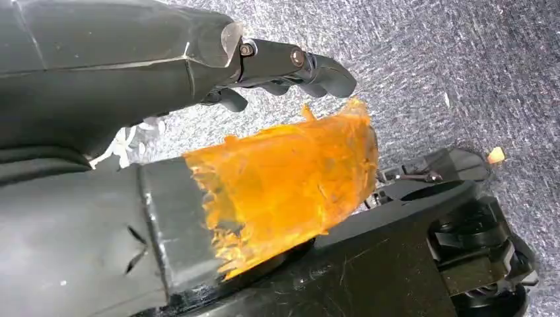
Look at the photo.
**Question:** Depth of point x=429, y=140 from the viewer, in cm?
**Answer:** 49.9 cm

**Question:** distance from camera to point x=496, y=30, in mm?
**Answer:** 427 mm

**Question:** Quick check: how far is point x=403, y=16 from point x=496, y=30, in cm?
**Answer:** 14.4 cm

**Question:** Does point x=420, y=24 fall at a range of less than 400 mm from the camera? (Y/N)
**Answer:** N

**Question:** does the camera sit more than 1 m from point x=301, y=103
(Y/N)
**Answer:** N

